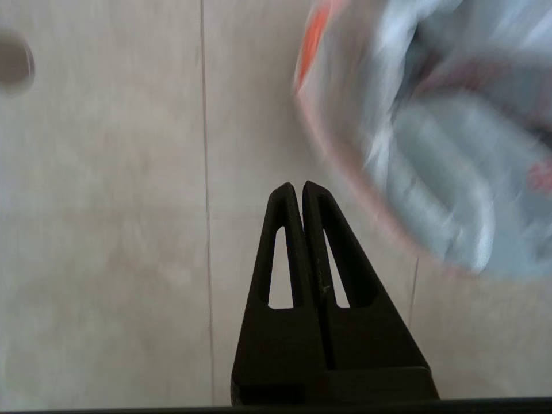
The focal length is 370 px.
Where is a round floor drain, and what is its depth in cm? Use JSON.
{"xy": [7, 61], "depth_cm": 42.6}
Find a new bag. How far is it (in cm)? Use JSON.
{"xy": [475, 143], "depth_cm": 27.4}
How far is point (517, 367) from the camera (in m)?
0.634
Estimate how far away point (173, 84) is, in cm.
45.5
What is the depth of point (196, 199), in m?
0.493
